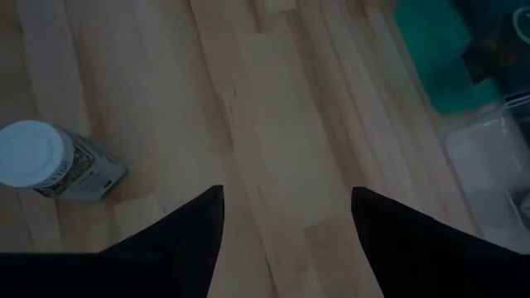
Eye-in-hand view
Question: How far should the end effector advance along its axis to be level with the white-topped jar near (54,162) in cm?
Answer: about 6.4 centimeters

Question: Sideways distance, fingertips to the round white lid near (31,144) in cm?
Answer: 16.3 centimeters left

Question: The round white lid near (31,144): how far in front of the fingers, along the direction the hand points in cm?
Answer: about 6.8 centimeters

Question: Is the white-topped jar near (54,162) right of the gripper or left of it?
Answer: left

